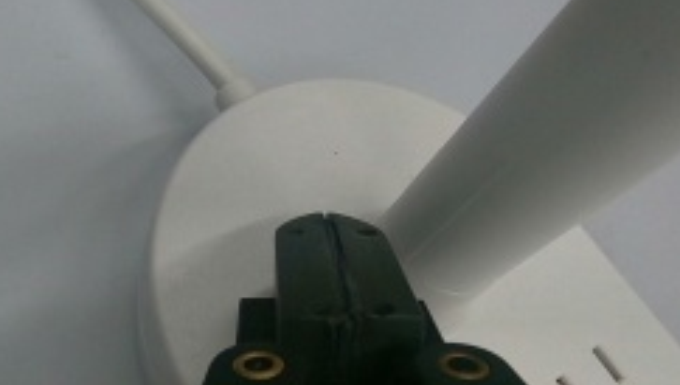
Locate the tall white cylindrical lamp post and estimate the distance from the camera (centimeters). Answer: 642,74, 6.8 cm
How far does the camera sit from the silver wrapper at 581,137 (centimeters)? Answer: Can't see any silver wrapper
